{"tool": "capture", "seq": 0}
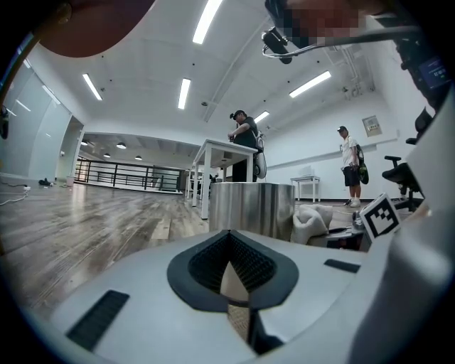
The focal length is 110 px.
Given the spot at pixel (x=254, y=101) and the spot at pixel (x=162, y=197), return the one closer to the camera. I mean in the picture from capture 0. The spot at pixel (x=162, y=197)
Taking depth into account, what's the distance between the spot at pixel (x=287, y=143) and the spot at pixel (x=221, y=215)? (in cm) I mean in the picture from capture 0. Approximately 475 cm
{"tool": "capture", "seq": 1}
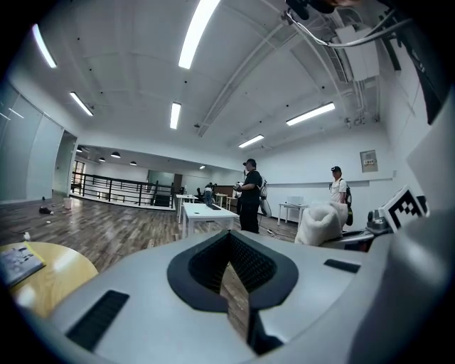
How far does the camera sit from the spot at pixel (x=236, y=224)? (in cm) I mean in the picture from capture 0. Approximately 20 cm
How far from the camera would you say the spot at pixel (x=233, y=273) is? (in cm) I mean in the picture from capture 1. Approximately 106 cm
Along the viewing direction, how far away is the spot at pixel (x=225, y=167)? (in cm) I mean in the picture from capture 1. Approximately 527 cm
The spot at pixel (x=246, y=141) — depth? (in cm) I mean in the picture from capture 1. Approximately 376 cm
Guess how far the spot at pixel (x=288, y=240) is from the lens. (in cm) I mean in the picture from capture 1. Approximately 205 cm
